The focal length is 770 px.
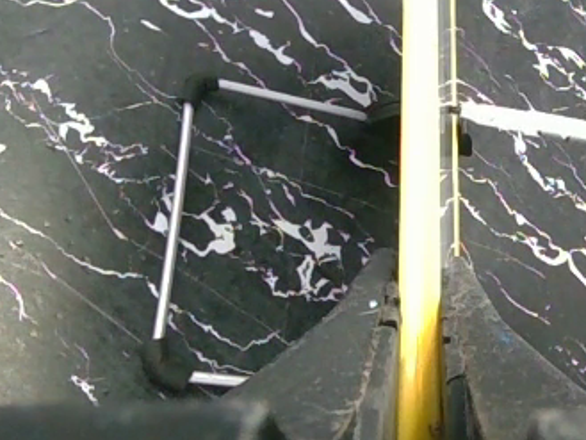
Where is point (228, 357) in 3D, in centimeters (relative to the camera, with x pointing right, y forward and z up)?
(-2.7, 36.1, -6.1)

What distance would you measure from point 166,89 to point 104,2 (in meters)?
0.054

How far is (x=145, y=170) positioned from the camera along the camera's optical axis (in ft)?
1.236

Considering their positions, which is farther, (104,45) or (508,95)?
(508,95)

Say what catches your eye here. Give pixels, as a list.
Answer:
- wire stand (175, 223)

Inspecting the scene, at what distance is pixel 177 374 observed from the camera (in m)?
0.345

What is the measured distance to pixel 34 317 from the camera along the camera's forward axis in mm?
333

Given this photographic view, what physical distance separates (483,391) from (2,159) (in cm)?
31.0

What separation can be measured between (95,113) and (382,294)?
0.946ft

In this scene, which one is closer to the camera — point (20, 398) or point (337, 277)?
point (20, 398)

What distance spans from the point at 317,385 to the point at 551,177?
45.4 centimetres

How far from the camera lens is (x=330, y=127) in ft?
1.418

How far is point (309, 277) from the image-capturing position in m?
0.393

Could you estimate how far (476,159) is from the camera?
47.6 centimetres

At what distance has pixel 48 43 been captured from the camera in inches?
14.96

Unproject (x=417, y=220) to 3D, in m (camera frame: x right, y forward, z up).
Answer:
(0.020, 0.120, 0.000)

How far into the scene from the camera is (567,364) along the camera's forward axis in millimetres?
445

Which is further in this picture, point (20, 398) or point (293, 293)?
point (293, 293)
